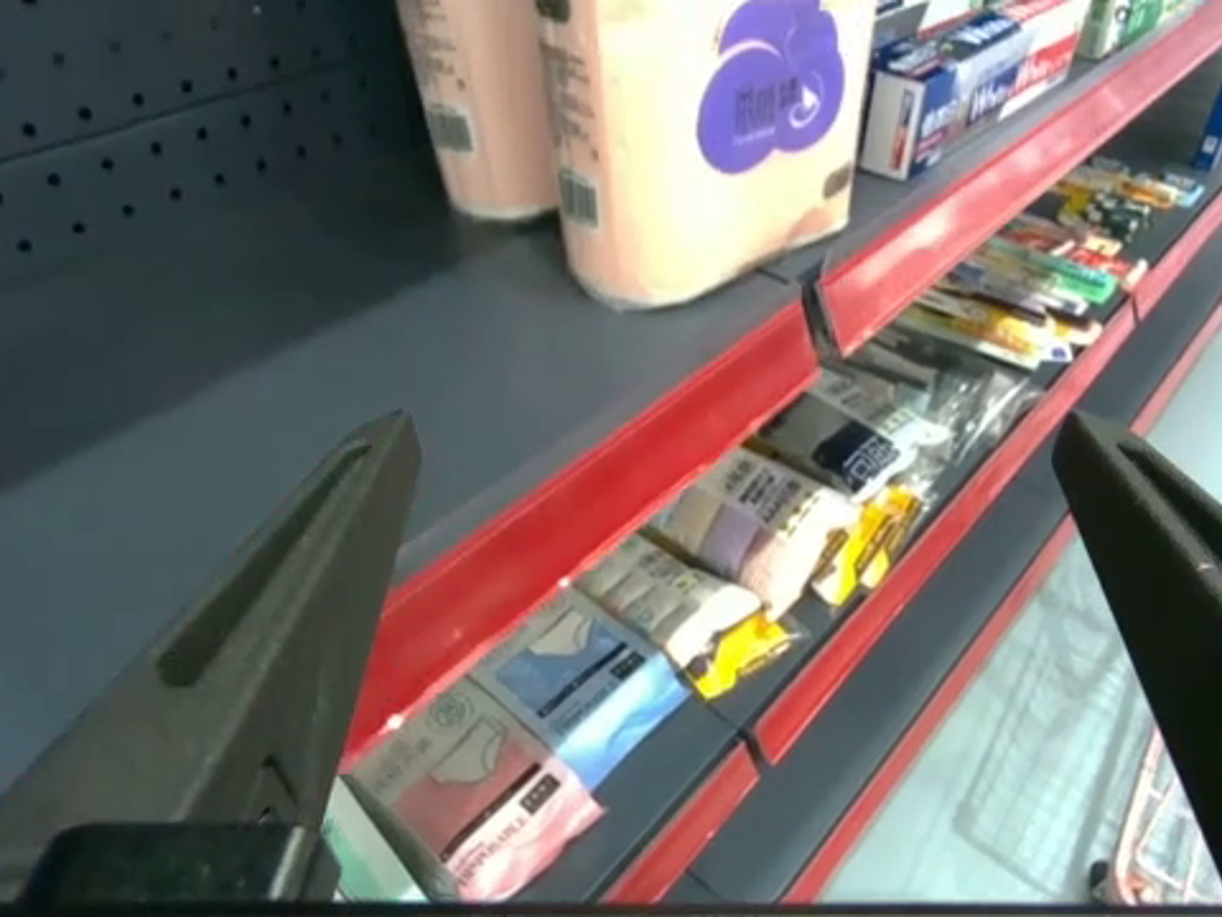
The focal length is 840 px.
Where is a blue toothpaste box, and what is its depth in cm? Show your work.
Position in the image: (574, 673)
Edge pixels: (535, 732), (630, 629)
Span in the image = √((630 − 535)² + (732 − 629)²) = 140 px
True span ≈ 11.6 cm
Distance = focal length × true span / span in the image = 840 × 11.6 / 140 = 69.6 cm
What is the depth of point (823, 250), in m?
0.42
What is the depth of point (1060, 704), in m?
1.28
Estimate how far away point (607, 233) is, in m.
0.35
